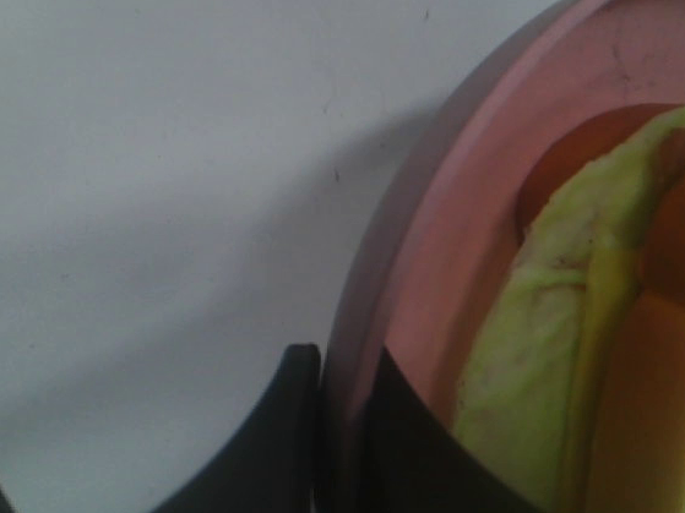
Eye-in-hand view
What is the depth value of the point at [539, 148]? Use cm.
I'd estimate 13.4 cm.
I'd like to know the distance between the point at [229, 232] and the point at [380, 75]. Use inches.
approx 3.8 in
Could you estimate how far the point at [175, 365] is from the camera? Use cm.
The camera is 24.7 cm from the point at [175, 365].
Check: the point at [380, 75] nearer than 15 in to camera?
Yes
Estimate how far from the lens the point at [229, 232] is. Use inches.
Its depth is about 9.7 in.
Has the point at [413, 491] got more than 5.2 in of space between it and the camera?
No
